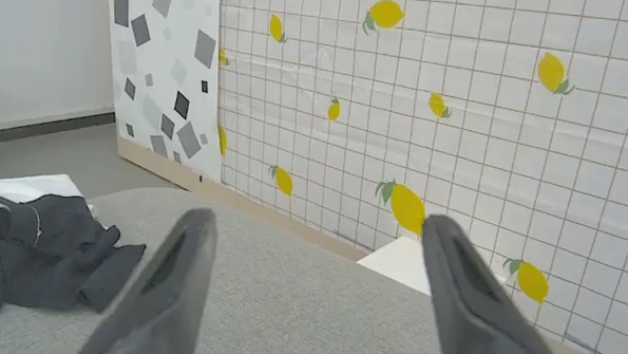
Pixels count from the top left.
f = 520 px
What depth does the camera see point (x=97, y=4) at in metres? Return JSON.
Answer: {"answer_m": 1.922}
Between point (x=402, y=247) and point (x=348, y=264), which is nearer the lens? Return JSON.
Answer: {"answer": "point (x=348, y=264)"}
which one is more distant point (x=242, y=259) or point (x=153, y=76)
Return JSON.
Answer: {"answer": "point (x=153, y=76)"}
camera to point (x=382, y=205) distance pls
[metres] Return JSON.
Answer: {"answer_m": 1.077}
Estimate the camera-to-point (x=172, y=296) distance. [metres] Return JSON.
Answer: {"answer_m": 0.083}
